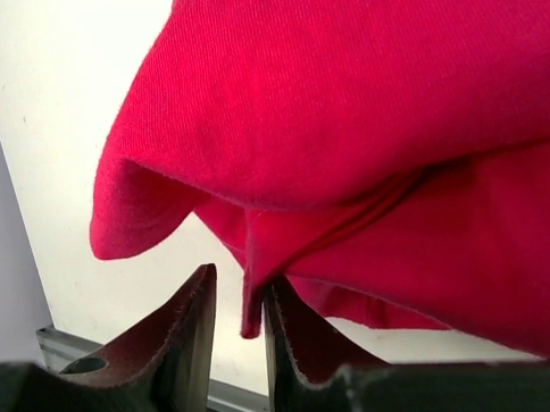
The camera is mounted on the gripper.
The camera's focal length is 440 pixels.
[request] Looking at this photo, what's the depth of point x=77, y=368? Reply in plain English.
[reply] Close to 2.8 inches.
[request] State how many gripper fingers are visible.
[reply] Two
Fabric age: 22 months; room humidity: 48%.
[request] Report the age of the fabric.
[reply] The fabric is 22 months old.
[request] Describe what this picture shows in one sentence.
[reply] A dark two-fingered gripper is at a piece of red fabric in front of a plain white surface.
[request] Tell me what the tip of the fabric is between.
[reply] The two gripper fingers
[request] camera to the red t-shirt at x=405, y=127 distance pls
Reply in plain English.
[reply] I'd estimate 3.3 inches.
